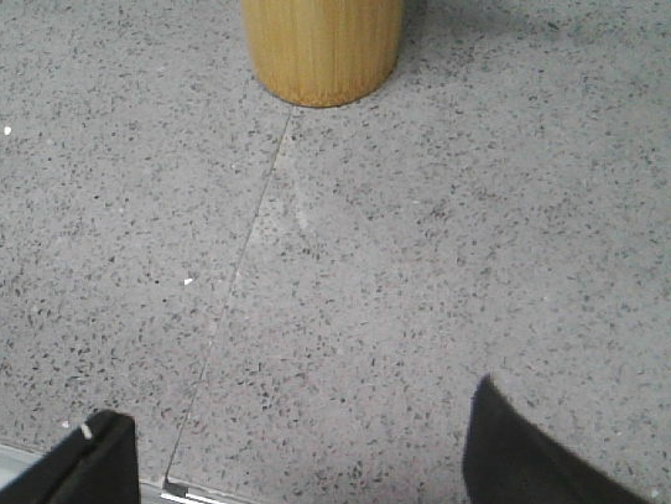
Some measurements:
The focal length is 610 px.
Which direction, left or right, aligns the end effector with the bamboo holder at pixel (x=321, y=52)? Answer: right
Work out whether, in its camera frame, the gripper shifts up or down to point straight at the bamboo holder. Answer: up
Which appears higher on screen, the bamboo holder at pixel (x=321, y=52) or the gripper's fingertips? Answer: the bamboo holder at pixel (x=321, y=52)
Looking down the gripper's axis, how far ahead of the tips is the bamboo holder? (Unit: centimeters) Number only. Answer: 20.5
